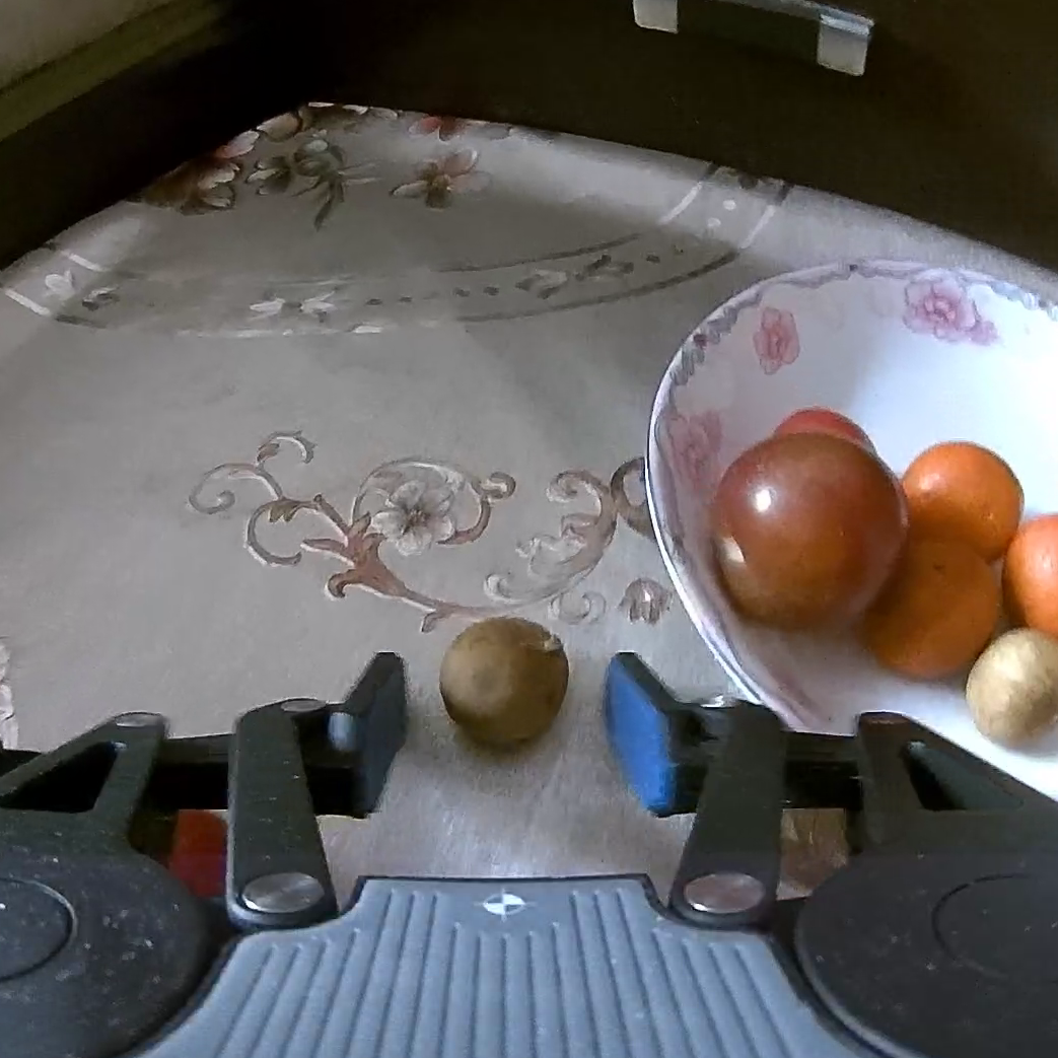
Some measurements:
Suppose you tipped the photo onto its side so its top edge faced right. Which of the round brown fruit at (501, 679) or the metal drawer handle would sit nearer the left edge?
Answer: The round brown fruit
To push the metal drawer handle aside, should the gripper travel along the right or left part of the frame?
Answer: Right
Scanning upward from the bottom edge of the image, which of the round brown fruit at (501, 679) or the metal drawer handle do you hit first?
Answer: The round brown fruit
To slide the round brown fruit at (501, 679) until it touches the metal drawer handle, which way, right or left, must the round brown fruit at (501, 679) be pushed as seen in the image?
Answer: Right
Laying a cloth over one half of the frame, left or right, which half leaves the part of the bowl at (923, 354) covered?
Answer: Right
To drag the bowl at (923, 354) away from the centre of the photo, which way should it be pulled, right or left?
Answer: Right
